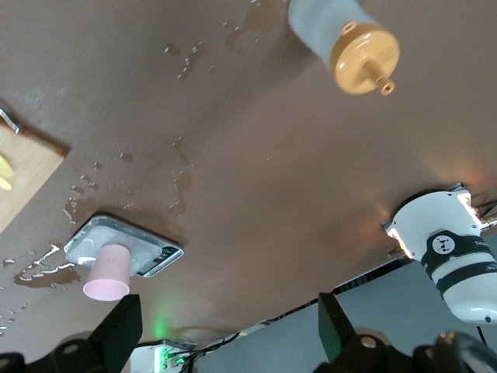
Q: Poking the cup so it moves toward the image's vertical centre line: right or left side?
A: Left.
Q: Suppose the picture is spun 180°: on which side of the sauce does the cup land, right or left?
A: Right.
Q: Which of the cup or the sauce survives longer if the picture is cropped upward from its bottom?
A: The sauce.
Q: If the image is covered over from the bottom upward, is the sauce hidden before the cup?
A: No.
